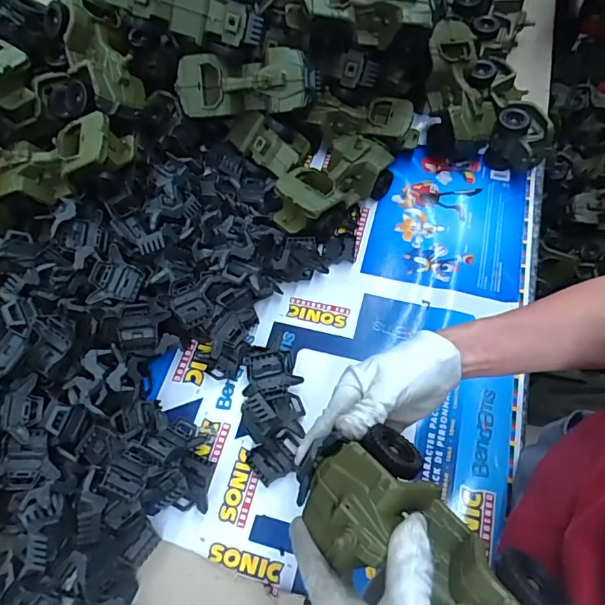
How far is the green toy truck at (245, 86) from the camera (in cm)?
66.7
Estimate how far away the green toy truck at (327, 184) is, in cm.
66.3
